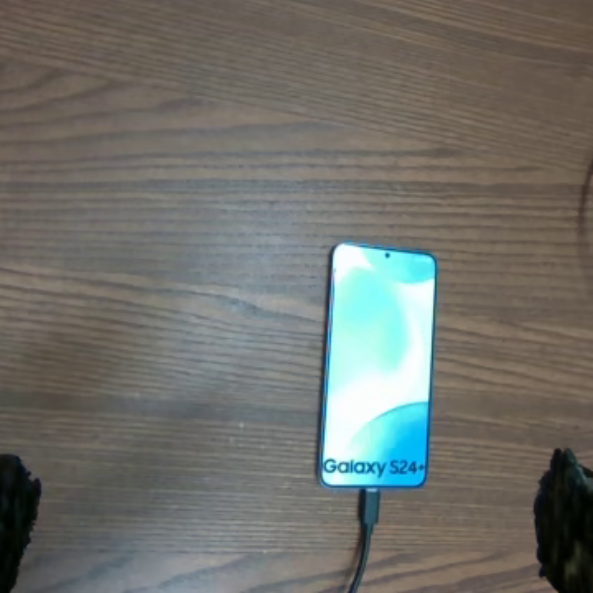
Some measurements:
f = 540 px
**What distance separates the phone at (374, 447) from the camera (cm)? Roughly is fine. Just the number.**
35

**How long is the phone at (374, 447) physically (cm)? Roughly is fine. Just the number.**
16

